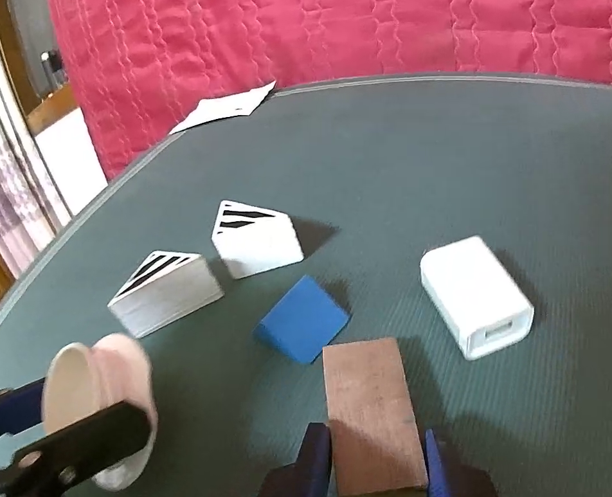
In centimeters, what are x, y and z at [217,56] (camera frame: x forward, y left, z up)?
(59.6, 15.5, 32.2)

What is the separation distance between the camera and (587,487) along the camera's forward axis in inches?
3.31

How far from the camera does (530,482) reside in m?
0.094

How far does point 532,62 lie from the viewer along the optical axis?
39.7 centimetres

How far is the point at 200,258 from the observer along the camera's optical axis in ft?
0.646

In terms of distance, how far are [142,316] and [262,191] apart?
13.8 cm

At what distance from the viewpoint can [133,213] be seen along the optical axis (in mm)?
366

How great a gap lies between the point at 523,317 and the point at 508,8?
438 millimetres

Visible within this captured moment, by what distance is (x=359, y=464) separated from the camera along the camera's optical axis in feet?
0.342

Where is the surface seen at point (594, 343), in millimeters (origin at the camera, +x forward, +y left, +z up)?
(123, -113, -33)

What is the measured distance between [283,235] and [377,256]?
0.162ft

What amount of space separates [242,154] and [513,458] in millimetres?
348

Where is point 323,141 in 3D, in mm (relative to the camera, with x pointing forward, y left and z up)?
(348, -13, 97)

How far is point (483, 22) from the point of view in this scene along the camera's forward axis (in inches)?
15.78

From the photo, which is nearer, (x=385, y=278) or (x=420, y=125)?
(x=385, y=278)

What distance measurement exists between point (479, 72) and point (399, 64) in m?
0.107

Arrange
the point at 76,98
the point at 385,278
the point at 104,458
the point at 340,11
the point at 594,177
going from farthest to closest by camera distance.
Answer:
the point at 76,98 → the point at 340,11 → the point at 594,177 → the point at 385,278 → the point at 104,458

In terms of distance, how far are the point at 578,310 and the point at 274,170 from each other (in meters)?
0.251

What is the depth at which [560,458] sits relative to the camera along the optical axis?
95mm

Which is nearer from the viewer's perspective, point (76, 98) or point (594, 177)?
point (594, 177)

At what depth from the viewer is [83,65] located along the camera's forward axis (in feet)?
2.404

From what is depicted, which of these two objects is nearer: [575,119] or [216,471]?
[216,471]

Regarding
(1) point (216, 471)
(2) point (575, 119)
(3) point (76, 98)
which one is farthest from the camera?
(3) point (76, 98)
